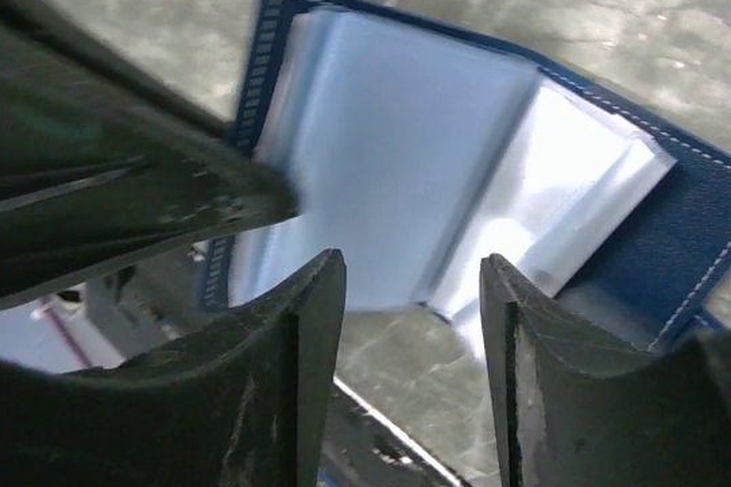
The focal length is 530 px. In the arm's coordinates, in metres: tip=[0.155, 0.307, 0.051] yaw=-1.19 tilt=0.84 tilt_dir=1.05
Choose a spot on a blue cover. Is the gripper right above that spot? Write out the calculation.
Blue cover: pixel (654, 271)
Going straight down, the gripper lands at: (486, 224)
Offset right in the image: about 0.053 m
Offset up in the image: about -0.006 m
Image right, in the arm's axes = (cos(yaw), sin(yaw)) = (cos(-1.19), sin(-1.19)) = (0.372, -0.928)
Image up, in the arm's axes = (-sin(yaw), cos(yaw)) = (0.928, 0.372)
Move = offset right * image right + offset up * image up = 0.053 * (0.372, -0.928) + (-0.006) * (0.928, 0.372) = (0.014, -0.051) m
Goal = tip + move = (0.155, 0.307) + (0.014, -0.051) = (0.169, 0.256) m
Distance to move = sqrt(0.014^2 + (-0.051)^2) = 0.053 m
Lined up (within 0.02 m)? 0.053 >= 0.02, so no
